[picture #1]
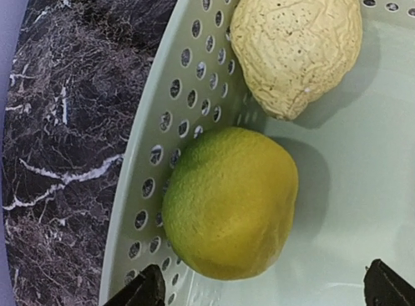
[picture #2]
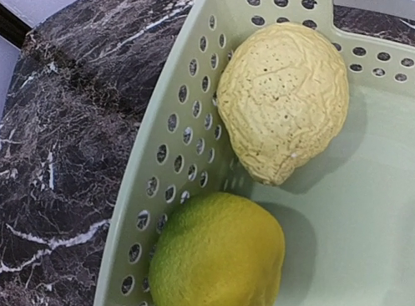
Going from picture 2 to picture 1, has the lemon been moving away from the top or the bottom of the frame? the bottom
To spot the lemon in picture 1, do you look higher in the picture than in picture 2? yes
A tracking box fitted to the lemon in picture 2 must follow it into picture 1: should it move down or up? up
